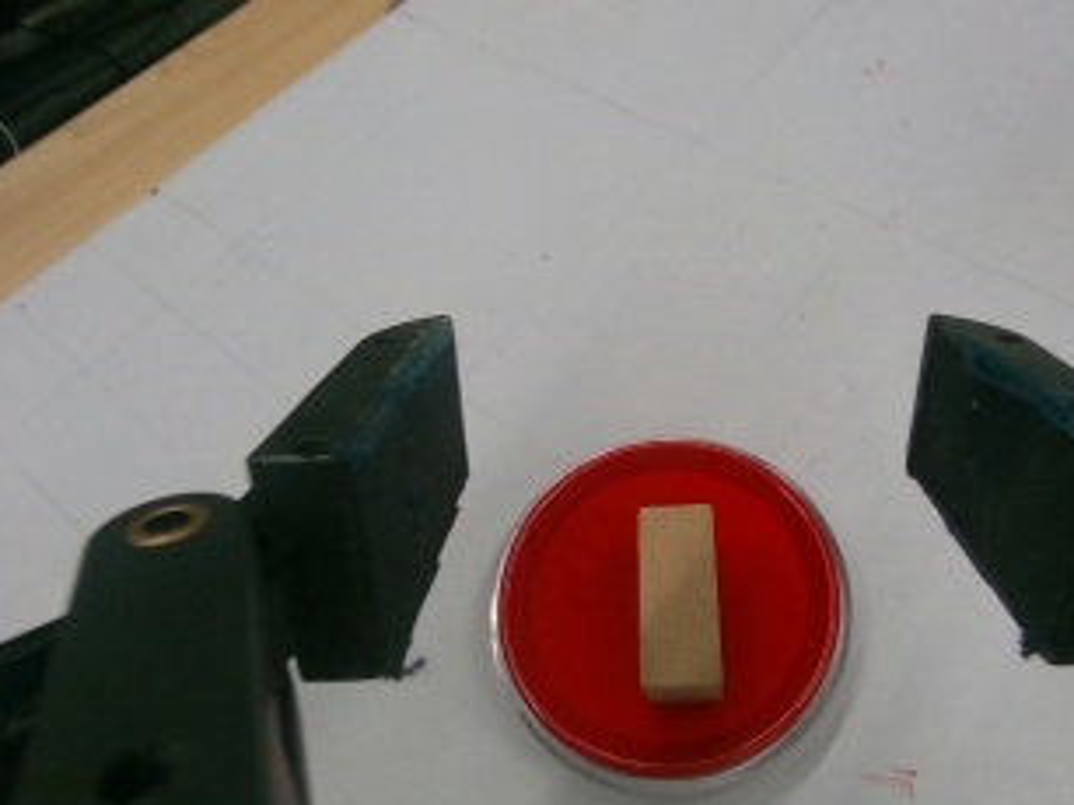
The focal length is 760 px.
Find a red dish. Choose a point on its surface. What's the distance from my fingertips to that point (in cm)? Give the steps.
Where the fingertips would meet: pixel (684, 387), depth ≈ 10.8 cm
Red dish: pixel (564, 586), depth ≈ 17.2 cm
Ahead = object depth - fingertip depth = 17.2 - 10.8 = 6.4 cm
Right of the fingertips ≈ -2.4 cm
Down from the fingertips ≈ 4.2 cm
Distance = sqrt(ahead^2 + right^2 + down^2) = sqrt(6.4^2 + (-2.4)^2 + 4.2^2) = 8.0 cm
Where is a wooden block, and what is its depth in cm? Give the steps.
Location: (680, 624)
Edges: (641, 603), (715, 603)
Size in pixels = 715 - 641 = 74 px
Actual size ≈ 1.4 cm
Distance from the camera = focal length * actual size / size in pixels = 760 * 1.4 / 74 = 14.4 cm
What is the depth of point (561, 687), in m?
0.161
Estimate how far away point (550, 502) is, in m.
0.180
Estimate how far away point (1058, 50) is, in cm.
26.5
